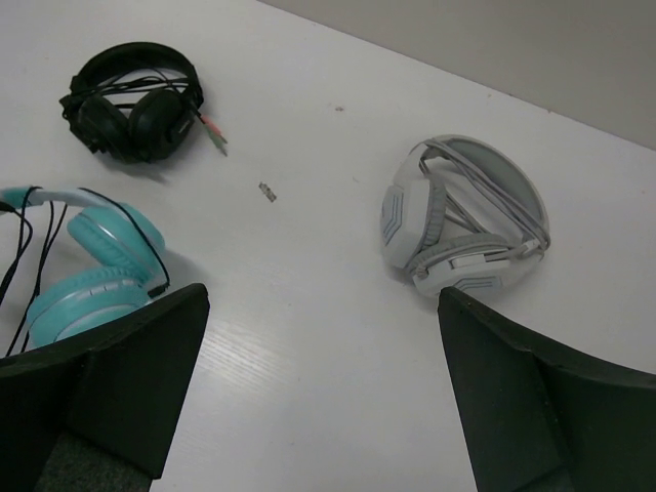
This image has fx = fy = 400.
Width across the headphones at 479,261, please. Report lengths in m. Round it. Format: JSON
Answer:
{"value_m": 0.17}
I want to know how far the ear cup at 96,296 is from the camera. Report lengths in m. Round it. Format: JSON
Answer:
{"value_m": 0.32}
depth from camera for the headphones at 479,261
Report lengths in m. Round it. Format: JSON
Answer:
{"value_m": 0.39}
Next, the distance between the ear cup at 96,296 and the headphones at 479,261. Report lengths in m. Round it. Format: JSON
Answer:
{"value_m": 0.34}
